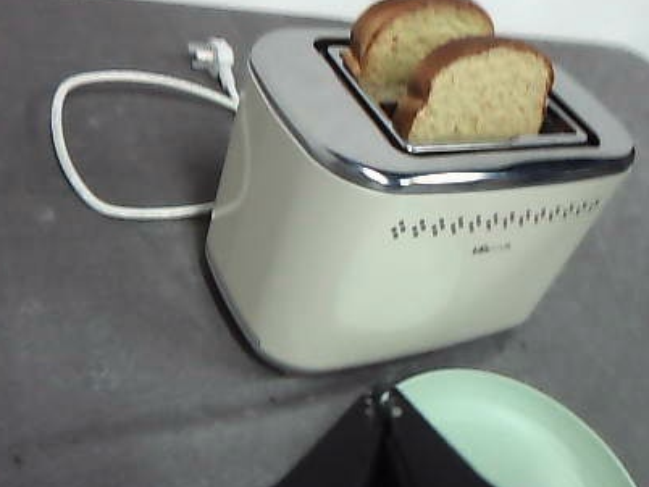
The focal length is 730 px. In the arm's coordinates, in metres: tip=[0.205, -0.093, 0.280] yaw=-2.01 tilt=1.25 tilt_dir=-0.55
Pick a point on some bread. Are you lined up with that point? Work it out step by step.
Bread: at (478, 89)
Going straight down, the gripper lands: below the image
Offset right in the image ≈ 0.083 m
Offset up in the image ≈ 0.306 m
Image right, in the arm's axes = (cos(yaw), sin(yaw)) = (cos(-2.01), sin(-2.01)) = (-0.425, -0.905)
Image up, in the arm's axes = (-sin(yaw), cos(yaw)) = (0.905, -0.425)
Move = offset right × image right + offset up × image up = 0.083 × (-0.425, -0.905) + 0.306 × (0.905, -0.425) = (0.242, -0.205) m
Goal = tip + move = (0.205, -0.093) + (0.242, -0.205) = (0.447, -0.298) m
Distance to move = √(0.242² + (-0.205)²) = 0.317 m
Lined up (within 0.02 m)? 0.317 ≥ 0.02, so no
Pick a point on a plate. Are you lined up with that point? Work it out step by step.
Plate: at (525, 444)
Going straight down, the gripper lands: below the image
Offset right in the image ≈ 0.188 m
Offset up in the image ≈ 0.218 m
Image right, in the arm's axes = (cos(yaw), sin(yaw)) = (cos(-2.01), sin(-2.01)) = (-0.425, -0.905)
Image up, in the arm's axes = (-sin(yaw), cos(yaw)) = (0.905, -0.425)
Move = offset right × image right + offset up × image up = 0.188 × (-0.425, -0.905) + 0.218 × (0.905, -0.425) = (0.117, -0.263) m
Goal = tip + move = (0.205, -0.093) + (0.117, -0.263) = (0.322, -0.356) m
Distance to move = √(0.117² + (-0.263)²) = 0.288 m
Lined up (within 0.02 m)? 0.288 ≥ 0.02, so no
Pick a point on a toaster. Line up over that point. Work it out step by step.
Toaster: at (360, 247)
Going straight down, the gripper lands: below the image
Offset right in the image ≈ 0.035 m
Offset up in the image ≈ 0.227 m
Image right, in the arm's axes = (cos(yaw), sin(yaw)) = (cos(-2.01), sin(-2.01)) = (-0.425, -0.905)
Image up, in the arm's axes = (-sin(yaw), cos(yaw)) = (0.905, -0.425)
Move = offset right × image right + offset up × image up = 0.035 × (-0.425, -0.905) + 0.227 × (0.905, -0.425) = (0.191, -0.128) m
Goal = tip + move = (0.205, -0.093) + (0.191, -0.128) = (0.396, -0.221) m
Distance to move = √(0.191² + (-0.128)²) = 0.230 m
Lined up before the move (within 0.02 m)? 0.230 ≥ 0.02, so no
